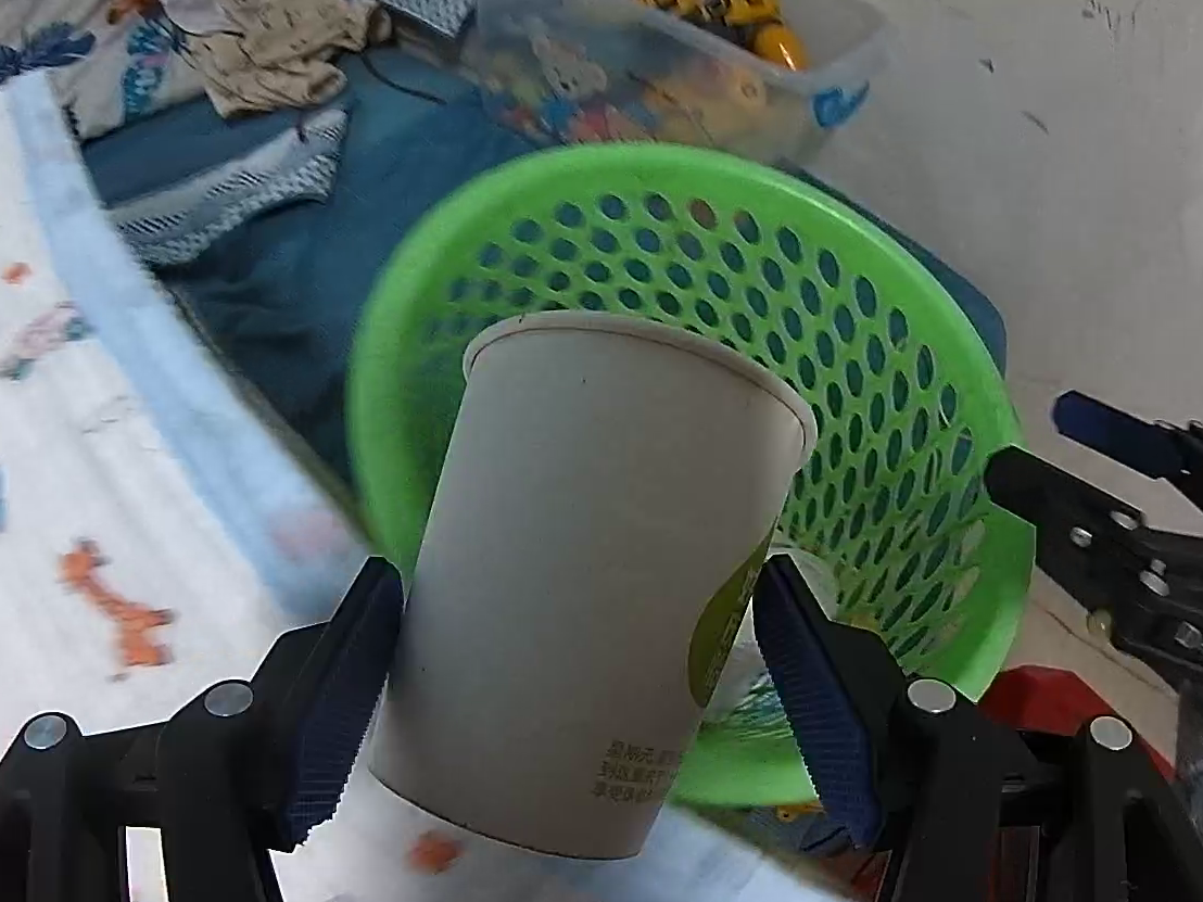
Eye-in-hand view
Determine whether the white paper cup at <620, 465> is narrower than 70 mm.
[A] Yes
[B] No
A
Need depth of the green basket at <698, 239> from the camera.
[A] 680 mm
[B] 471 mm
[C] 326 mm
C
